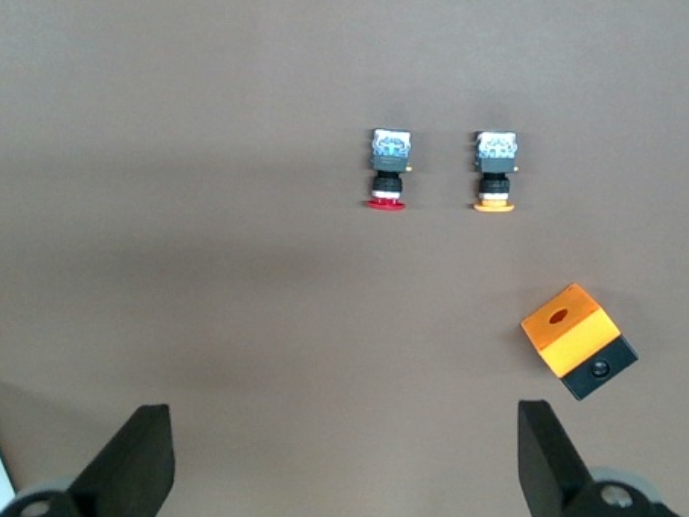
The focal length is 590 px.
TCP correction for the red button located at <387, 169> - 0.017 metres to the right; 0.041 metres up
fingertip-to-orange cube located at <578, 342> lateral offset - 0.193 metres to the right
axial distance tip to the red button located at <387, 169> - 0.404 metres
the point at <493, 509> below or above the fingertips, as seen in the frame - below
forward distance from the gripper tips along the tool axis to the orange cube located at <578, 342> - 0.362 metres
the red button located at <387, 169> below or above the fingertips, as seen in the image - above
